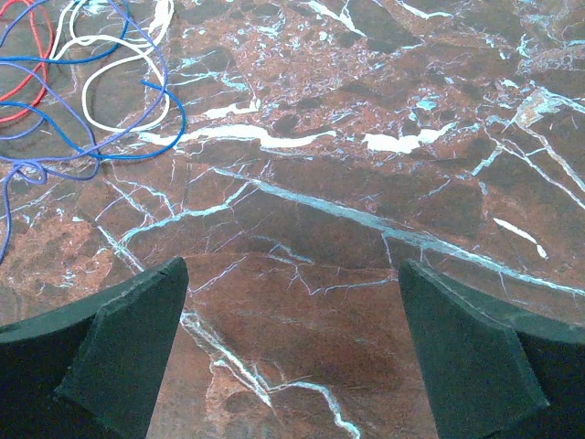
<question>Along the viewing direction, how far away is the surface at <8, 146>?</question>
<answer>about 0.233 metres</answer>
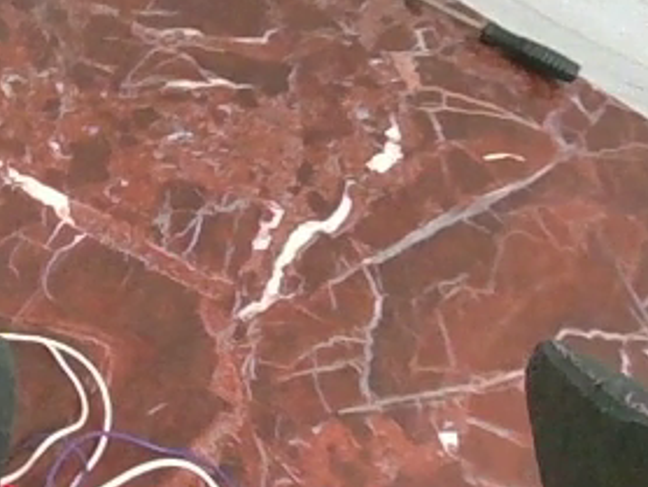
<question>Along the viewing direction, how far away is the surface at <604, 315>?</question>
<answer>about 0.527 metres</answer>
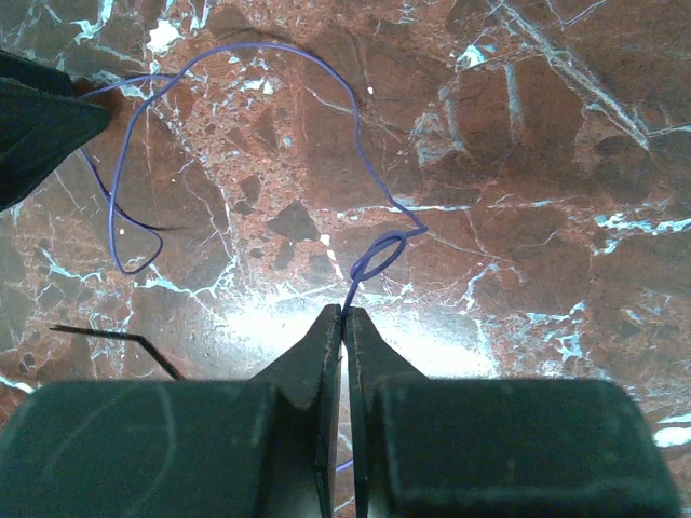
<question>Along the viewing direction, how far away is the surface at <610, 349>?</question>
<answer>about 0.218 metres</answer>
